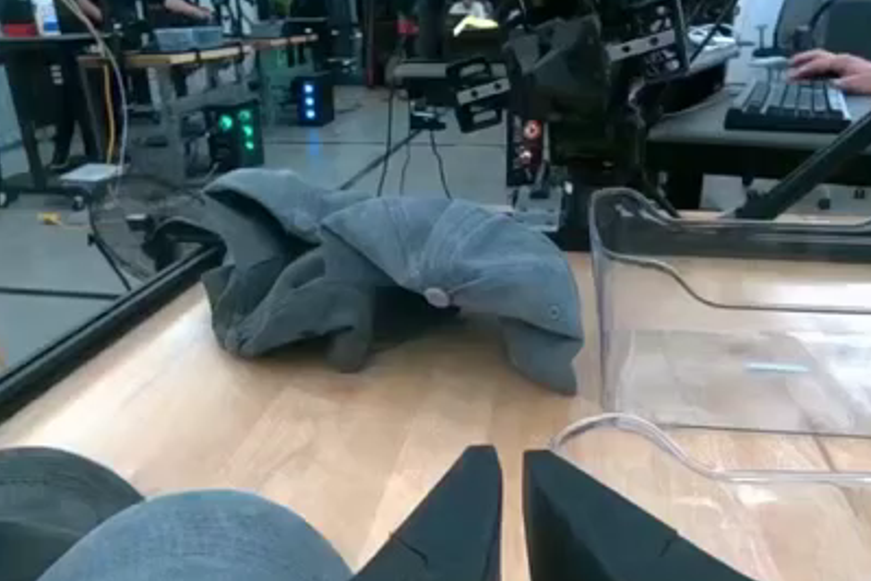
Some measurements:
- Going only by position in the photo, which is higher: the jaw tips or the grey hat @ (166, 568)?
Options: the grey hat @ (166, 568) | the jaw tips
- the jaw tips
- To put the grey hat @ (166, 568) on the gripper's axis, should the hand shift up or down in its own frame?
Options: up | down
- down
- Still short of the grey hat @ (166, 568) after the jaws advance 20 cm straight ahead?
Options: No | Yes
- No
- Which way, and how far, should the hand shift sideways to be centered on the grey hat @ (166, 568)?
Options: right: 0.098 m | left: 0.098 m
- left: 0.098 m
